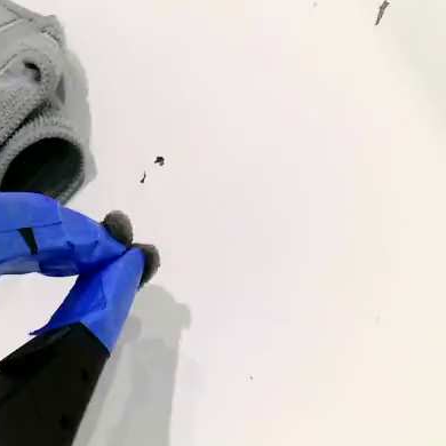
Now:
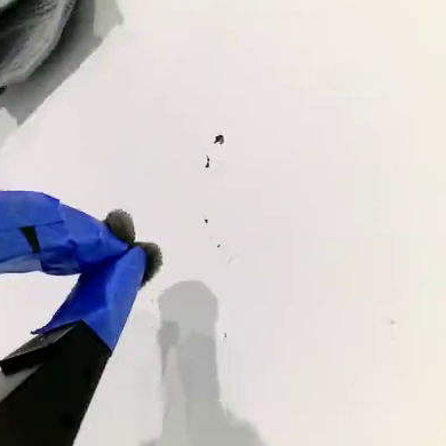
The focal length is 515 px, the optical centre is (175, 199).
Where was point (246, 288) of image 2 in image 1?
[148, 304]
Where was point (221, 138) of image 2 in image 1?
[161, 160]
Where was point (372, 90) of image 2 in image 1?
[305, 168]
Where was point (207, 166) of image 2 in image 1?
[143, 181]
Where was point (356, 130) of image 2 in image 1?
[281, 199]
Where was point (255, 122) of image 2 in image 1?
[199, 155]
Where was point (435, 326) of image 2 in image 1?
[289, 387]
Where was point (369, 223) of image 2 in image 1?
[267, 284]
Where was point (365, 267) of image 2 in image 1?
[252, 320]
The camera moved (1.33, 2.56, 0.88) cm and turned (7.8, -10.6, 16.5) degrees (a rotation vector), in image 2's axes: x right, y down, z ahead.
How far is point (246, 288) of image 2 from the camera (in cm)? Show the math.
In image 1: (148, 304)
Lens distortion: small
Corrected for the turn = (148, 304) rotated by (-7.8, 10.6, -16.5) degrees = (287, 370)
Disparity in y = 370 - 288 = 82 px
Pixels from centre = 370 - 199 = 171 px
Depth = (focal length × move down - pixels from centre × move ahead) / disparity = (515 × 2.56 - 171 × 0.88) / 82 = (1318.4 - 150.48) / 82 = 1167.92 / 82 = 14.2 cm
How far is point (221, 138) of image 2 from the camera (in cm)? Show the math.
In image 1: (161, 160)
Lens distortion: small
Corrected for the turn = (161, 160) rotated by (-7.8, 10.6, -16.5) degrees = (255, 221)
Disparity in y = 221 - 138 = 83 px
Pixels from centre = 221 - 199 = 22 px
Depth = (focal length × move down - pixels from centre × move ahead) / disparity = (515 × 2.56 - 22 × 0.88) / 83 = (1318.4 - 19.36) / 83 = 1299.04 / 83 = 15.7 cm
